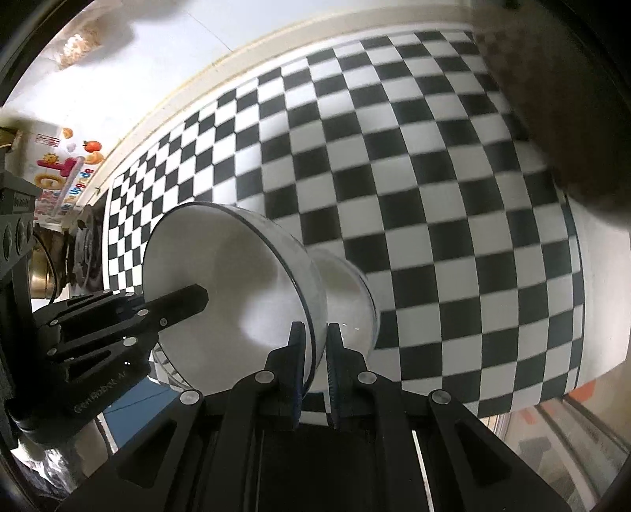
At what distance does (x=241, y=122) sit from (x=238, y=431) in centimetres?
37.7

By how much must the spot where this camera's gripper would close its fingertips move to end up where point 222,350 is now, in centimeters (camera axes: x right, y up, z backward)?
(-6.3, -2.1, -2.4)

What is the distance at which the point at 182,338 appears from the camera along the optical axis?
138 millimetres

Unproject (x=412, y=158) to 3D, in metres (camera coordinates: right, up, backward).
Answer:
(0.104, 0.114, -0.222)

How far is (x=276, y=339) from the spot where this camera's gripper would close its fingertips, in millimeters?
39

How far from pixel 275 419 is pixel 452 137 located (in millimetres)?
283

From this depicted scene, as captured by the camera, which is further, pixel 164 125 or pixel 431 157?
pixel 164 125

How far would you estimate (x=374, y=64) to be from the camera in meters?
0.23

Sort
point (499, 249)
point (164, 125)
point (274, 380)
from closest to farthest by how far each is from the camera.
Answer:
point (274, 380) → point (499, 249) → point (164, 125)

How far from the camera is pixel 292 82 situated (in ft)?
0.91

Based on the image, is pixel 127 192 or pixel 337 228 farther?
pixel 127 192

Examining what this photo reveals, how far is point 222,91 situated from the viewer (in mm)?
334

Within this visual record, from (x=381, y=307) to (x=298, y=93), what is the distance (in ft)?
0.97

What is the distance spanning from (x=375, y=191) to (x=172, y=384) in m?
0.45

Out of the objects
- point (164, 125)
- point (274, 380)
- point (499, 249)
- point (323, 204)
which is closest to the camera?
point (274, 380)

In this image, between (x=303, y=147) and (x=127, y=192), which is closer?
(x=303, y=147)

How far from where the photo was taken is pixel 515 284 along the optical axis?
0.18 m

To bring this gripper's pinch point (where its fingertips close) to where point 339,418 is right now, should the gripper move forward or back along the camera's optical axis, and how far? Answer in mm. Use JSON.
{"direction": "back", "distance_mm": 67}

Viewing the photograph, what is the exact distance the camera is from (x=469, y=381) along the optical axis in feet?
0.64

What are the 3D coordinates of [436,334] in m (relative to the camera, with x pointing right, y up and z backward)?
(0.121, -0.066, -0.211)

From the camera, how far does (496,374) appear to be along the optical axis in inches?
7.17

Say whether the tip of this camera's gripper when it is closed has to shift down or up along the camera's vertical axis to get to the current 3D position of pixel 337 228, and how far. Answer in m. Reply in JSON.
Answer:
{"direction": "up", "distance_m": 0.077}

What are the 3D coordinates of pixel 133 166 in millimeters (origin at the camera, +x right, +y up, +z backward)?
(-441, 248, -441)

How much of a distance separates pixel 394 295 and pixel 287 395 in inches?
7.12

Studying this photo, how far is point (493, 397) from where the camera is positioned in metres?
0.18

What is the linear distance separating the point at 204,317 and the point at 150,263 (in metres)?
0.05

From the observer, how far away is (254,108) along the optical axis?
30.2 cm
